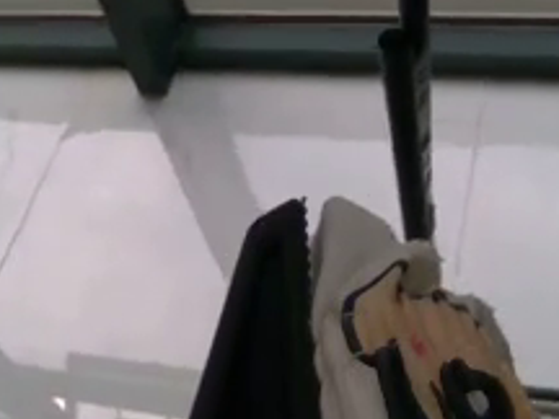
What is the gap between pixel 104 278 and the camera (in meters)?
1.453

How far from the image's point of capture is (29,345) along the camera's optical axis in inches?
55.03

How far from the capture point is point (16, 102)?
175.2 centimetres

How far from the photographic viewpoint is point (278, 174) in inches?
60.15

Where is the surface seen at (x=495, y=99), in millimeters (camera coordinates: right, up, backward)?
(382, 193, -1537)

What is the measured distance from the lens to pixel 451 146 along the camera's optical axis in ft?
4.896

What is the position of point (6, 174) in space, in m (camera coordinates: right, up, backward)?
(-0.534, 0.067, -1.637)

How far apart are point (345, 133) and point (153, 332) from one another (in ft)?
1.648

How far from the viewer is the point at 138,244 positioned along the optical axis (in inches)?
58.41

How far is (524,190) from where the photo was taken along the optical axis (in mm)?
1417

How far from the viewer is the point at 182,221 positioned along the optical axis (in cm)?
150.0

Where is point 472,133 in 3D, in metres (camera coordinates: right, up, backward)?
(0.333, 0.131, -1.499)

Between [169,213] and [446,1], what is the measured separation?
0.629 m

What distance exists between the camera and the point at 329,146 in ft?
5.065
